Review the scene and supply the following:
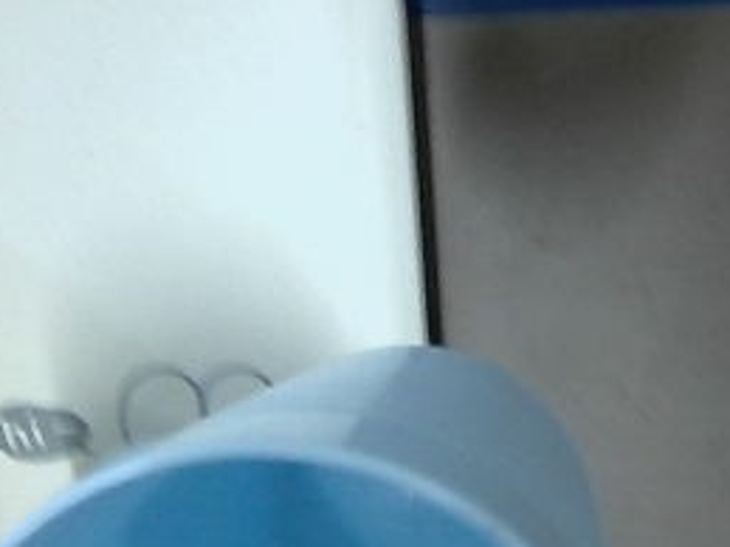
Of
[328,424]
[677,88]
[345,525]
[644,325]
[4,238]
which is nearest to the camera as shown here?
[328,424]

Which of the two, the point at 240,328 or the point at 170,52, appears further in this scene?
the point at 240,328

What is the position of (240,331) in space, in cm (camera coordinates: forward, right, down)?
(32.0, -2.9, 1.4)

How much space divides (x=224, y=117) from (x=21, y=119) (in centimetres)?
4.8

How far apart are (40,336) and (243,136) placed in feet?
0.251

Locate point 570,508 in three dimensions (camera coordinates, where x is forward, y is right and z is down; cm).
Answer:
(17.5, 2.8, 3.2)

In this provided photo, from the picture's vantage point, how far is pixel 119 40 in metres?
0.297

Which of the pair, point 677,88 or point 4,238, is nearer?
point 677,88

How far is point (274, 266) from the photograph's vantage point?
311 mm

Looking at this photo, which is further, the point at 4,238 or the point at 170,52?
the point at 4,238

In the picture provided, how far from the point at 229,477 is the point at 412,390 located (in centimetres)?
3.6

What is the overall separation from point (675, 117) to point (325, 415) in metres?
0.147

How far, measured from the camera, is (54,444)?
1.124 feet

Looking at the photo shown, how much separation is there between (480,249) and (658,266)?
4.1cm

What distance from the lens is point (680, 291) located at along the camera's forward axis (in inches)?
11.66

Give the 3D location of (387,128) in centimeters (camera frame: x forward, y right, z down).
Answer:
(29.0, 0.5, -3.2)

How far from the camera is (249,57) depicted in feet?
0.956

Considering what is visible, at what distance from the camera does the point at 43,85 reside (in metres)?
0.305

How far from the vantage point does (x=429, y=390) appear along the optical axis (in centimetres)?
18.4

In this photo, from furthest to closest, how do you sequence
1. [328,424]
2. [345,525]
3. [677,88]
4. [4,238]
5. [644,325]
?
1. [4,238]
2. [644,325]
3. [677,88]
4. [345,525]
5. [328,424]

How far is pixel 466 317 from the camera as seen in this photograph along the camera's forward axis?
310 millimetres

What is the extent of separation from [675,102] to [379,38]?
66 mm

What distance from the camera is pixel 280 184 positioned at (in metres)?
0.302
